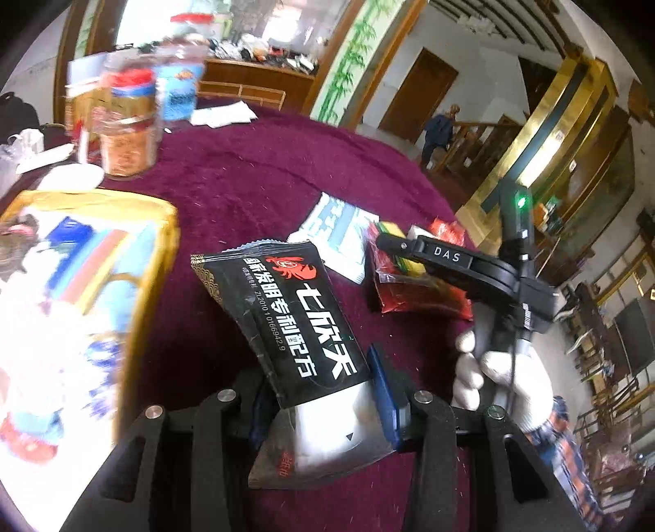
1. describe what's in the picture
A gripper holds a black and clear snack packet over a table with a purple cloth, with other packets, jars and a yellow-edged container on it, while a white-gloved hand holds a second black device at the right.
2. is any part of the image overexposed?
Yes, the lower left is washed out by bright light, around the yellow-edged container.
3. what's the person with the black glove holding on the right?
The glove is white; it's holding a black gripper-like device.
4. Is point (258,70) more in the foreground than point (279,361)? (yes/no)
no
